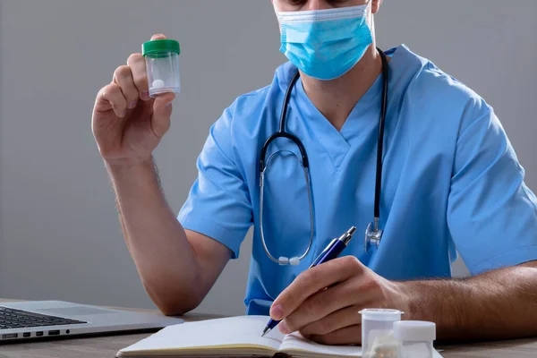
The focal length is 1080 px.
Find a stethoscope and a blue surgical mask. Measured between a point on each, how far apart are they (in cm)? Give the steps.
Stethoscope: at (304, 163), depth: about 152.5 cm
Blue surgical mask: at (325, 39), depth: about 148.4 cm
Gap in the image plane: about 17.1 cm
Depth gap = 152.5 - 148.4 = 4.1 cm
Distance = sqrt(gap in the image plane^2 + depth gap^2) = sqrt(17.1^2 + 4.1^2) = 17.6 cm
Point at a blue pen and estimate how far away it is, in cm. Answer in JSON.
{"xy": [320, 259], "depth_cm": 117.5}
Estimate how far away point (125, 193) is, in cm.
142.7
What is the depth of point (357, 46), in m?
1.505
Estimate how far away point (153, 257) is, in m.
1.460
